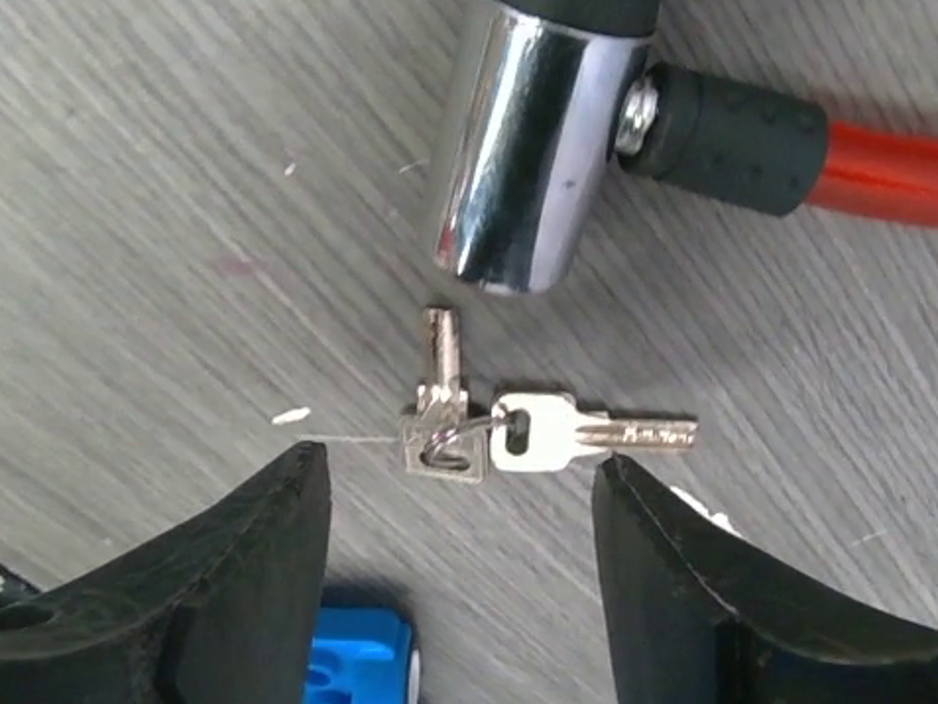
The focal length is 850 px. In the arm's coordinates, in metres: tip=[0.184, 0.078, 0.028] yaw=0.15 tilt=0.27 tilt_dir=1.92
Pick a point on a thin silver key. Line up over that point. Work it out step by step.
Thin silver key: at (445, 443)
Going straight down, the gripper lands at: (466, 392)
Gap right in the image ≈ -0.004 m
Gap up in the image ≈ -0.014 m
Image right, in the arm's axes = (cos(yaw), sin(yaw)) = (cos(0.15), sin(0.15)) = (0.989, 0.149)
Image up, in the arm's axes = (-sin(yaw), cos(yaw)) = (-0.149, 0.989)
Move = gap right × image right + gap up × image up = -0.004 × (0.989, 0.149) + (-0.014) × (-0.149, 0.989) = (-0.002, -0.014) m
New position = tip + move = (0.184, 0.078) + (-0.002, -0.014) = (0.182, 0.064) m
Distance to move = √((-0.002)² + (-0.014)²) = 0.014 m
Lined up before the move (within 0.02 m)? 0.014 < 0.02, so yes
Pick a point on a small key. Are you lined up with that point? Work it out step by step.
Small key: at (567, 433)
Going straight down, the gripper lands at: (466, 392)
Gap right in the image ≈ 0.020 m
Gap up in the image ≈ -0.009 m
Image right, in the arm's axes = (cos(yaw), sin(yaw)) = (cos(0.15), sin(0.15)) = (0.989, 0.149)
Image up, in the arm's axes = (-sin(yaw), cos(yaw)) = (-0.149, 0.989)
Move = gap right × image right + gap up × image up = 0.020 × (0.989, 0.149) + (-0.009) × (-0.149, 0.989) = (0.021, -0.006) m
New position = tip + move = (0.184, 0.078) + (0.021, -0.006) = (0.205, 0.072) m
Distance to move = √(0.021² + (-0.006)²) = 0.022 m
Lined up (within 0.02 m)? 0.022 ≥ 0.02, so no
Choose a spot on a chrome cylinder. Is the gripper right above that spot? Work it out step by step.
Chrome cylinder: at (543, 73)
Going straight down, the gripper lands at: (466, 392)
Gap right in the image ≈ 0.011 m
Gap up in the image ≈ 0.069 m
Image right, in the arm's axes = (cos(yaw), sin(yaw)) = (cos(0.15), sin(0.15)) = (0.989, 0.149)
Image up, in the arm's axes = (-sin(yaw), cos(yaw)) = (-0.149, 0.989)
Move = gap right × image right + gap up × image up = 0.011 × (0.989, 0.149) + 0.069 × (-0.149, 0.989) = (0.001, 0.070) m
New position = tip + move = (0.184, 0.078) + (0.001, 0.070) = (0.185, 0.148) m
Distance to move = √(0.001² + 0.070²) = 0.070 m
Lined up (within 0.02 m)? 0.070 ≥ 0.02, so no
